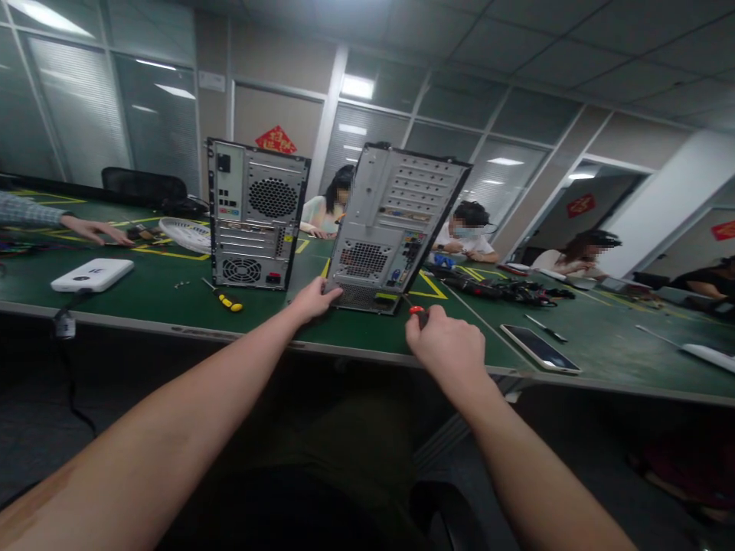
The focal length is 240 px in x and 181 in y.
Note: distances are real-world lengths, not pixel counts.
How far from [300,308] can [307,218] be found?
127.0 centimetres

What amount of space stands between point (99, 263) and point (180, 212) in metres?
0.802

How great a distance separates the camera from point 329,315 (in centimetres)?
53.6

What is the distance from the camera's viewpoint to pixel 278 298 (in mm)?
575

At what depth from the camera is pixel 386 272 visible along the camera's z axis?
0.507 m

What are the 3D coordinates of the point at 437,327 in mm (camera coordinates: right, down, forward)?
(90, 92, 322)

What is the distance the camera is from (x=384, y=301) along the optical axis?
55.0cm

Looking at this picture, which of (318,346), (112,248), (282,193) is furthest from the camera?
(112,248)

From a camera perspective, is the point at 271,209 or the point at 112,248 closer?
the point at 271,209

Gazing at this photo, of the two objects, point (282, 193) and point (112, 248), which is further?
point (112, 248)

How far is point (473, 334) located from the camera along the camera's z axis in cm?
31.8

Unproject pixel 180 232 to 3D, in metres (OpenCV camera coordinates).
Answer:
(-0.547, -0.166, 0.667)

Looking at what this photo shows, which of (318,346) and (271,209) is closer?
(318,346)

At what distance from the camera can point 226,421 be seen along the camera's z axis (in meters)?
0.207

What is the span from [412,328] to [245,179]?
44.0cm

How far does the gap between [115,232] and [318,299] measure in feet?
2.103

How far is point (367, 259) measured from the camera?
0.487 m

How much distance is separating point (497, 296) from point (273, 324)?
0.751 meters

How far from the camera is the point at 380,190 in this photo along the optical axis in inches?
16.45

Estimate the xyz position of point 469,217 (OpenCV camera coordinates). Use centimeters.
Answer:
(58.7, -44.6, 150.6)

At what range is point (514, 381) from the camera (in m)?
0.529

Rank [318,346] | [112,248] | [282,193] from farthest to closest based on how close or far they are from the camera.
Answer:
[112,248] → [282,193] → [318,346]

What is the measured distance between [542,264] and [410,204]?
1876 millimetres
